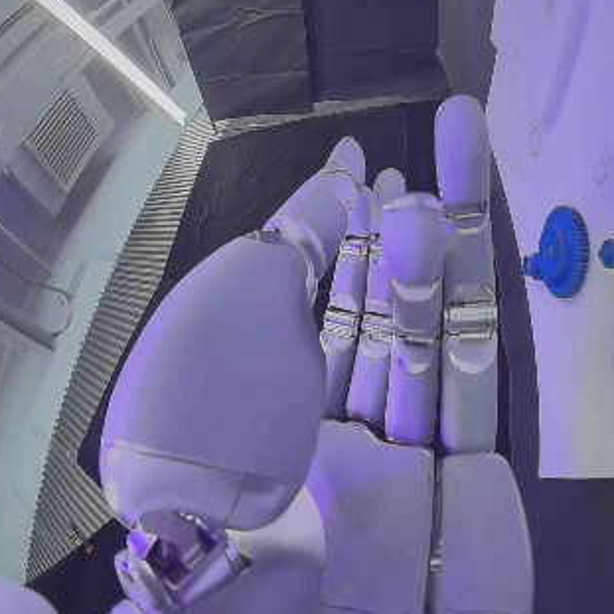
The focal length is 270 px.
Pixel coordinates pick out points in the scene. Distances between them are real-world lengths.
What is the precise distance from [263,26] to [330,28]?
29.9cm

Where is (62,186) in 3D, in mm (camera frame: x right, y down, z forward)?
(-1899, -682, 1462)

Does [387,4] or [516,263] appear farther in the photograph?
[387,4]

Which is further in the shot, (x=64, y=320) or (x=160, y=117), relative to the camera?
(x=160, y=117)

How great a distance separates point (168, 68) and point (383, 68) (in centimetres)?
213.1

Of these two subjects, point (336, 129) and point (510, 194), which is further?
point (336, 129)

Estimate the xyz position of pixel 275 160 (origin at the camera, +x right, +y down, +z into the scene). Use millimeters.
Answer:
(-143, -537, 1151)

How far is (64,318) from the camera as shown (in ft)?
4.307

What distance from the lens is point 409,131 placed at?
0.989 metres

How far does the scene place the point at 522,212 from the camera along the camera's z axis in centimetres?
24.0

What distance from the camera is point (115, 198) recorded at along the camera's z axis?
63.64 inches

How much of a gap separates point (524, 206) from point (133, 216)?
1894 mm

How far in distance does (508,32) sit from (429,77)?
3.650 feet

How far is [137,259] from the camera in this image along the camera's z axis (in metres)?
1.304

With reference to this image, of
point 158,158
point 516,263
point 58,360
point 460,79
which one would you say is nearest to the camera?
point 516,263

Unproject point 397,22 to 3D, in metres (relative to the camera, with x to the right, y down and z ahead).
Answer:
(0.412, -0.961, 0.856)

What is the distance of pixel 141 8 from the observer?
1.467m

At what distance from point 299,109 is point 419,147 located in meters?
0.637

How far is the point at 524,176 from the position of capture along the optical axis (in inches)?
8.90

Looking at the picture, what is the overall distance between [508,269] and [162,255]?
1.389 metres

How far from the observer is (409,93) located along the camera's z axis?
1.100m

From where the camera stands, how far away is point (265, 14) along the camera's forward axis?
2.801ft

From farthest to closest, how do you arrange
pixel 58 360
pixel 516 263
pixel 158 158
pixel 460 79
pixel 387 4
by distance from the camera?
pixel 158 158
pixel 58 360
pixel 387 4
pixel 460 79
pixel 516 263
